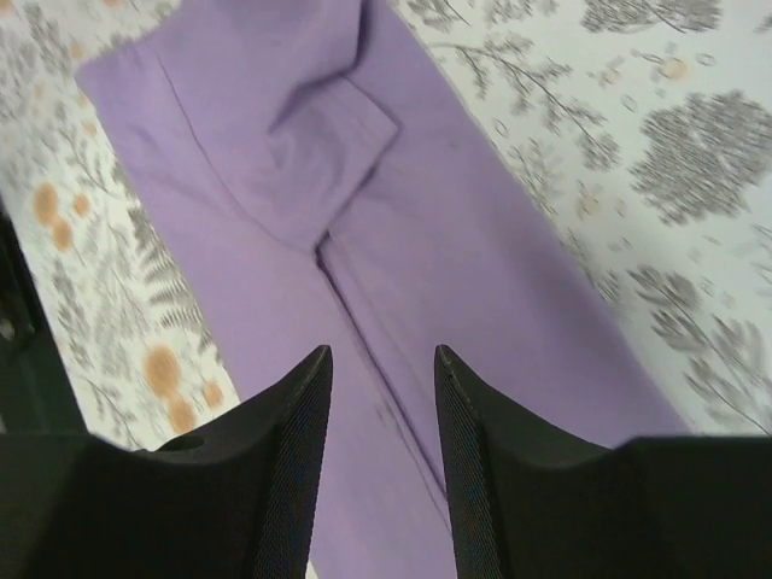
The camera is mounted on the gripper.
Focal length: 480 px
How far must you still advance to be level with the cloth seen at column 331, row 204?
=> Close to 15.8 cm.
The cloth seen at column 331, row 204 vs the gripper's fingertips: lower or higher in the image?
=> In the image, the cloth seen at column 331, row 204 appears higher than the gripper's fingertips.
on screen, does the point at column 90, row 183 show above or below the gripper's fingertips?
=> The point at column 90, row 183 appears above the gripper's fingertips in the image.
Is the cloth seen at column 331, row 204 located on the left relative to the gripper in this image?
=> Yes
